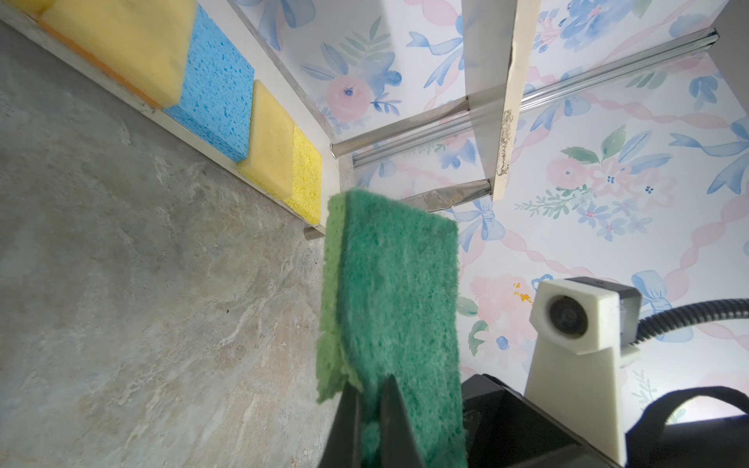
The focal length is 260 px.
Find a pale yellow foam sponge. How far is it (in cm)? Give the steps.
Position in the image: (266, 168)
Edge pixels: (265, 188), (268, 91)
Apparent size = sqrt((268 - 265)^2 + (188 - 91)^2) = 97 px
True size ≈ 12.1 cm
Distance = focal length * true size / apparent size = 260 * 12.1 / 97 = 32.4 cm
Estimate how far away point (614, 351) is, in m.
0.132
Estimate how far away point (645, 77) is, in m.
0.688
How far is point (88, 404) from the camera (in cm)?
18.9
